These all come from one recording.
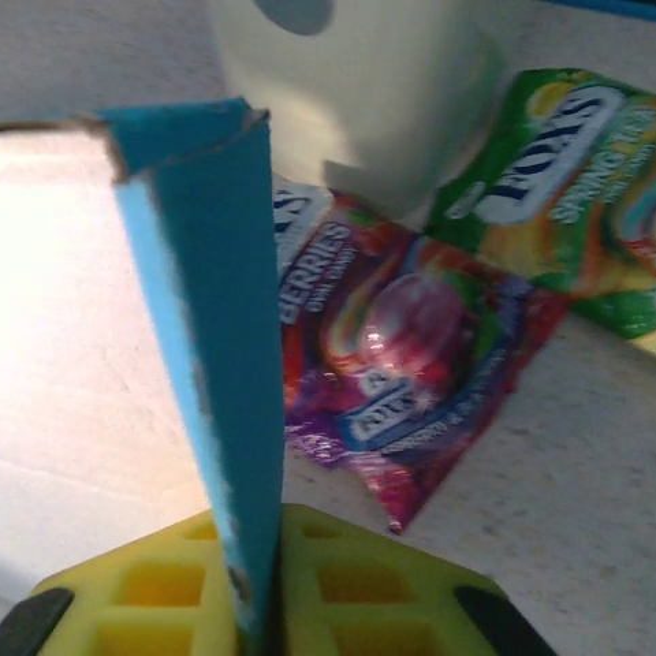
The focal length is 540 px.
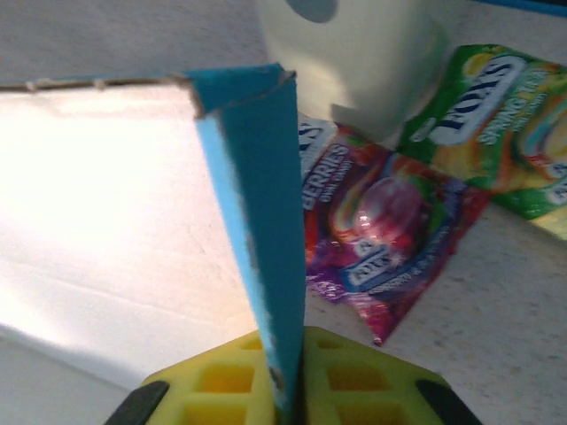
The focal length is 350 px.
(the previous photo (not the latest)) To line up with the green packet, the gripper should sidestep right.
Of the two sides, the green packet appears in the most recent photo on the right.
